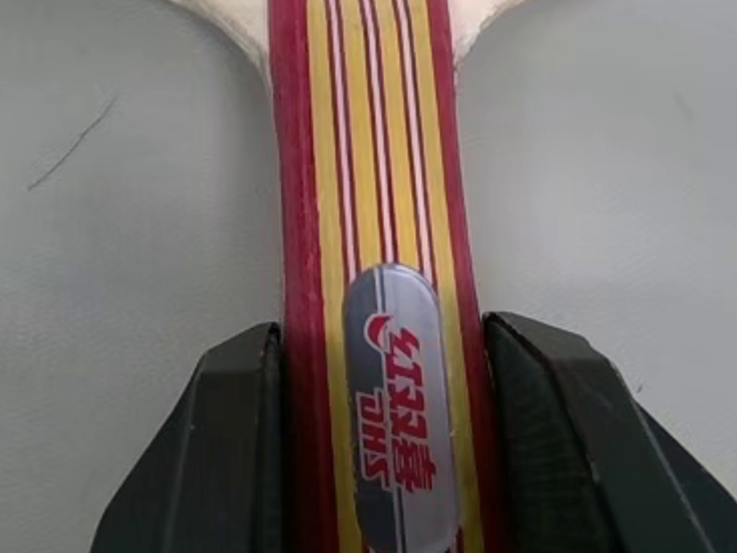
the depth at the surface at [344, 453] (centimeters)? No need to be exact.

Maybe 8 cm.

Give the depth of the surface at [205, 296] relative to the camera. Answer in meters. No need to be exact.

Its depth is about 0.11 m.

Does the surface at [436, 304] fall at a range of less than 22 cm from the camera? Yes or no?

yes

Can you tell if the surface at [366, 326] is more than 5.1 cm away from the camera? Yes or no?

yes

